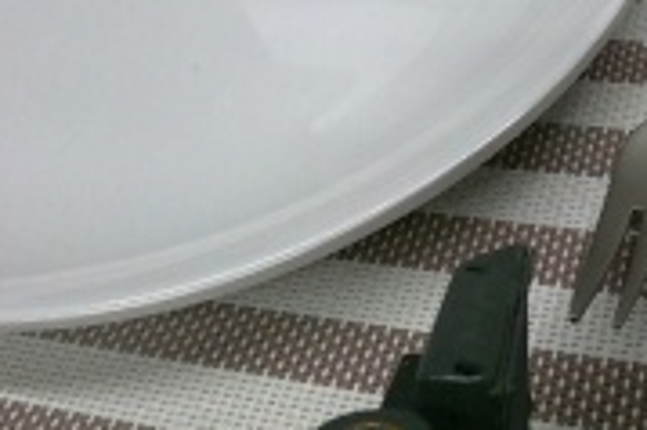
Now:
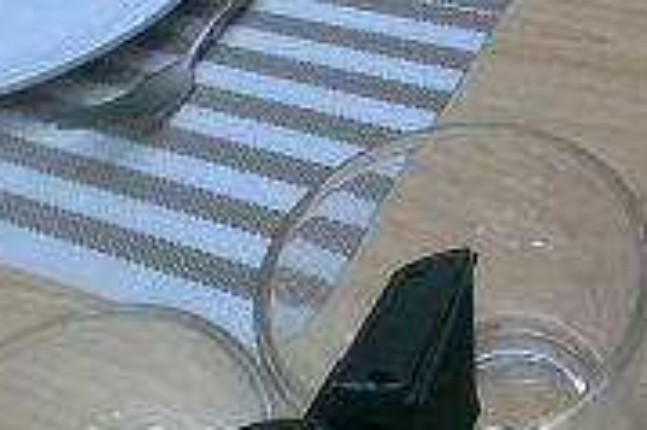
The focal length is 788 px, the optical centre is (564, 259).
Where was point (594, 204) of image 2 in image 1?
out of view
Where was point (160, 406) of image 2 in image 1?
out of view
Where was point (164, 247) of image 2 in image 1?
out of view
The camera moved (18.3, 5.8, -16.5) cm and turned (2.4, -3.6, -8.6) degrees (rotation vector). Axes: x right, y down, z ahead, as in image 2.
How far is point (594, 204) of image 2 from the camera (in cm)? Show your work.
In image 1: out of view, so can't triangulate
Estimated depth ≈ 16.4 cm
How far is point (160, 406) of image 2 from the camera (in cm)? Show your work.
In image 1: out of view, so can't triangulate
Estimated depth ≈ 15.3 cm
